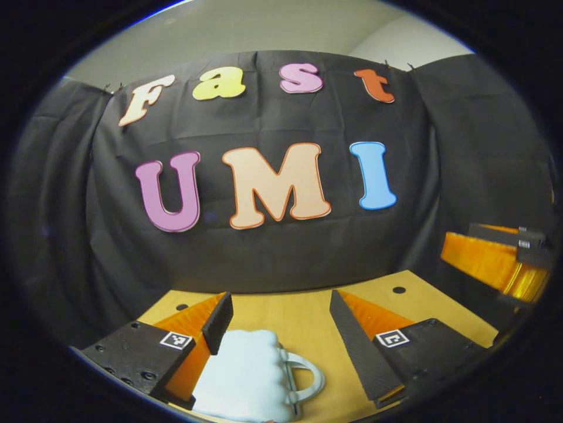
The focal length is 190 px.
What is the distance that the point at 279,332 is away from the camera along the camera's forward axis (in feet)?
1.528

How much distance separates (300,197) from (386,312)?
0.588 meters

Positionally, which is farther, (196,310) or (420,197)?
(420,197)

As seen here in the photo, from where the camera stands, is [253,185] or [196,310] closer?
[196,310]

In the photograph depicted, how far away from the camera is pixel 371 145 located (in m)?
0.665

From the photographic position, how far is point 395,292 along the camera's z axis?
0.570 meters

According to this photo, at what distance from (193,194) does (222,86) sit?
51.6 cm

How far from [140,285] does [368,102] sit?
146.3 cm

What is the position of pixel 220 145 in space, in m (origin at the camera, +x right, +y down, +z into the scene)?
(-0.221, -0.271, 0.615)

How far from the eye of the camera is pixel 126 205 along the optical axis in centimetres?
60.5

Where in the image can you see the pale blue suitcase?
(243, 376)

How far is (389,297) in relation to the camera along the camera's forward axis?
1.802 ft

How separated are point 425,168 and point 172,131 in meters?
1.164

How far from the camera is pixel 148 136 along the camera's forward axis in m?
0.575

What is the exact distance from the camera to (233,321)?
529 mm

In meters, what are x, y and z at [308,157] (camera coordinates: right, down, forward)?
(0.098, -0.219, 0.644)

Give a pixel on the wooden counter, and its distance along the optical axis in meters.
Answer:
(305, 320), 0.517 meters

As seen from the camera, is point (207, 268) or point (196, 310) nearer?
point (196, 310)

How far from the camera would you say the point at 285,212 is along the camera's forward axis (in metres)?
0.668
